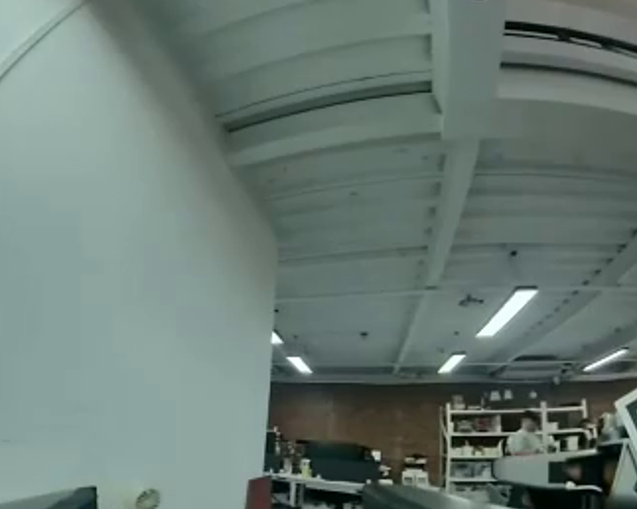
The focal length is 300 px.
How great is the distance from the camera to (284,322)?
4499 millimetres

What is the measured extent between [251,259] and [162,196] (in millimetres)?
950

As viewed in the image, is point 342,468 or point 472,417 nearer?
point 342,468

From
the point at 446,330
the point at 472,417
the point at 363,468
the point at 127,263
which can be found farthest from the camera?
the point at 472,417

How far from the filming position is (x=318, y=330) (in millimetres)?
4706

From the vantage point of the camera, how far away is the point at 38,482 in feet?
1.04

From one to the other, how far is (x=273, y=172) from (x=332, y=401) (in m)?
4.57

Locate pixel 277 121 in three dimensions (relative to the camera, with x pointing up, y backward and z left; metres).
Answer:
(0.791, -1.784, 0.214)

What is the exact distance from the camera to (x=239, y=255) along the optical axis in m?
1.74

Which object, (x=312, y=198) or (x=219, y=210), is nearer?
(x=219, y=210)

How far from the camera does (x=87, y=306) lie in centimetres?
60.8

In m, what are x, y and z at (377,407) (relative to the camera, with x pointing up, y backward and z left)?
(-2.745, -5.137, -1.217)

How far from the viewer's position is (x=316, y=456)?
3530 millimetres

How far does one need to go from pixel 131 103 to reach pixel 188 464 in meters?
1.38

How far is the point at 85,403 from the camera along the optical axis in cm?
51.7

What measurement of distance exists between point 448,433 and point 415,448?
26.93 inches

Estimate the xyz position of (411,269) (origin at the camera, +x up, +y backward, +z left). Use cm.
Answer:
(-12.9, -317.4, -95.3)

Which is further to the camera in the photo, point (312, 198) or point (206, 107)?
point (312, 198)

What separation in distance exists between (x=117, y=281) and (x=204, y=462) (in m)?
0.85

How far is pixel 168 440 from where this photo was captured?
78.9cm

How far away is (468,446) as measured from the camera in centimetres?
478.4

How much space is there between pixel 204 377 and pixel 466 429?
5762 millimetres

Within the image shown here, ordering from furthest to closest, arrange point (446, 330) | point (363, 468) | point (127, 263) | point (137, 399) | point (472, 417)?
point (472, 417)
point (446, 330)
point (363, 468)
point (127, 263)
point (137, 399)
